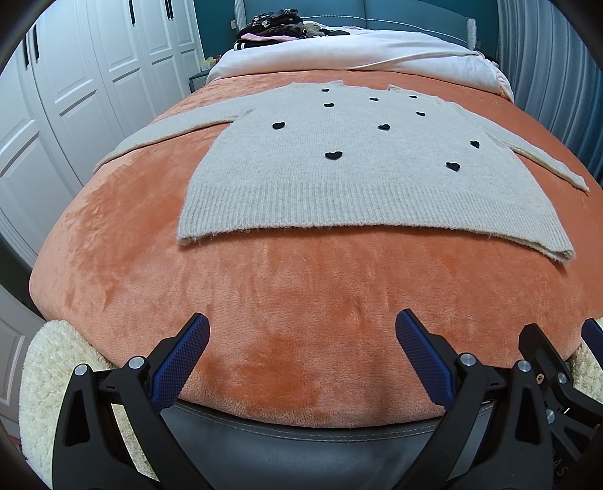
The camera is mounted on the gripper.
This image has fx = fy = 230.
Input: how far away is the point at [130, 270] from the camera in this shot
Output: about 17.6 cm
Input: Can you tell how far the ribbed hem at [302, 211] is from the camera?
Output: about 19.5 cm
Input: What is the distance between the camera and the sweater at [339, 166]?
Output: about 23.6 cm
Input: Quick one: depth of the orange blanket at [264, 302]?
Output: about 15.4 cm
